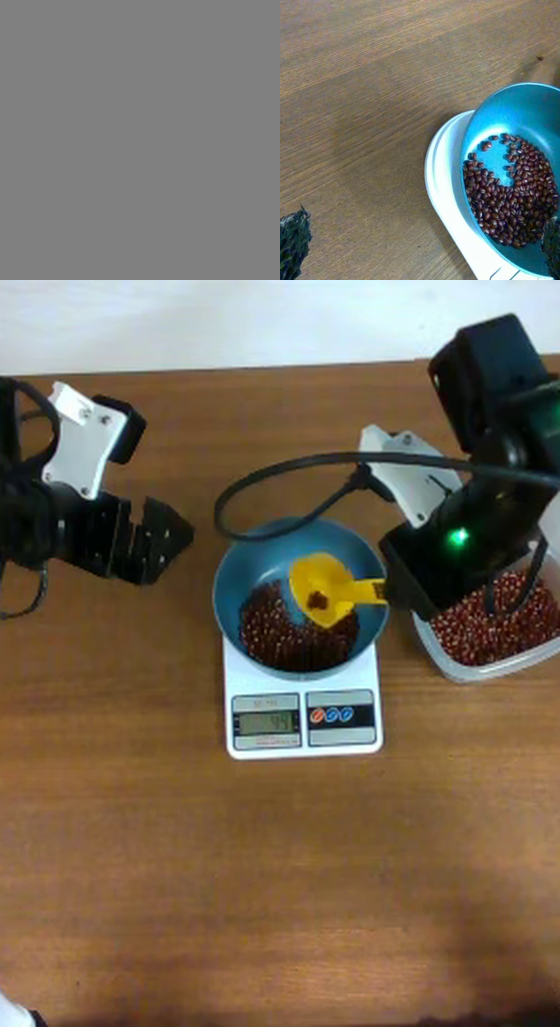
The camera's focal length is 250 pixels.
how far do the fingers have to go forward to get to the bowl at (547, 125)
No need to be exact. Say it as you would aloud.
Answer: Nineteen centimetres.
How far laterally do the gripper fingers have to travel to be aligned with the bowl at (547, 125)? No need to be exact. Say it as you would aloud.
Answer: Right: thirteen centimetres.
